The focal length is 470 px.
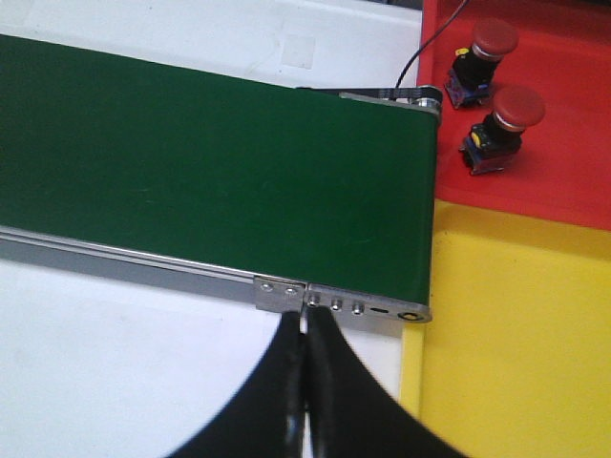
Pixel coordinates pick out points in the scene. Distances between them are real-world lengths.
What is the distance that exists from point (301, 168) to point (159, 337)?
15.7 cm

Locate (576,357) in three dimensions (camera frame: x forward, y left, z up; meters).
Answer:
(0.350, -0.202, -0.103)

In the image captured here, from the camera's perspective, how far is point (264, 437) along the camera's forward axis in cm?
6.5

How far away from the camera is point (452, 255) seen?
0.379 metres

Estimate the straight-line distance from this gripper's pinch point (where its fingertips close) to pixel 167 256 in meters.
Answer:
0.196

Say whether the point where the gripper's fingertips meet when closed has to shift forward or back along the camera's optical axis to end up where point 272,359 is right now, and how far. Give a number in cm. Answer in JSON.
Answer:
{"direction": "back", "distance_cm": 2.8}

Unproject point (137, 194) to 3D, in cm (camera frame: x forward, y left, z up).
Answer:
(30.7, 10.7, 1.6)

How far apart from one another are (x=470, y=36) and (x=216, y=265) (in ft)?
1.212

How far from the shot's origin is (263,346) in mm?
341

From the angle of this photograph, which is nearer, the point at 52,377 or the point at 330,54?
the point at 52,377

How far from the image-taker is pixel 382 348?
0.346 m

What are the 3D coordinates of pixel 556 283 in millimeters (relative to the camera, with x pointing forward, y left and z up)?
(374, -200, -52)

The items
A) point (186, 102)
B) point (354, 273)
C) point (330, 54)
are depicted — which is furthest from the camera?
point (330, 54)

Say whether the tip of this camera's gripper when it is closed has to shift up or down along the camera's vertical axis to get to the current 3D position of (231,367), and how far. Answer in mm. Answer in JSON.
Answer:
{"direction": "down", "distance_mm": 74}

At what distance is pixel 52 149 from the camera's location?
31.7 centimetres

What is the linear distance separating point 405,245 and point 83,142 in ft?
0.742

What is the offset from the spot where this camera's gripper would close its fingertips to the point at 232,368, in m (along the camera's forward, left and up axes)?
(0.216, 0.052, -0.074)

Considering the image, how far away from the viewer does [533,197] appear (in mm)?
408

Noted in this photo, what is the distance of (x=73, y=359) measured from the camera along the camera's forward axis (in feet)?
1.075

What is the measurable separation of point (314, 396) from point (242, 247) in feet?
0.699

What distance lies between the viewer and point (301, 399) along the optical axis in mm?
80

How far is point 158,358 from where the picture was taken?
1.089ft

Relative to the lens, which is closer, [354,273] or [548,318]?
[354,273]

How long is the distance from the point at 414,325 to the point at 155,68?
265 millimetres

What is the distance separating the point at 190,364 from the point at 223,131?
166 millimetres

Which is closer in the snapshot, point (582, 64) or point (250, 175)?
point (250, 175)

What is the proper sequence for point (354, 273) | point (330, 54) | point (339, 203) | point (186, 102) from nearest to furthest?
point (354, 273)
point (339, 203)
point (186, 102)
point (330, 54)
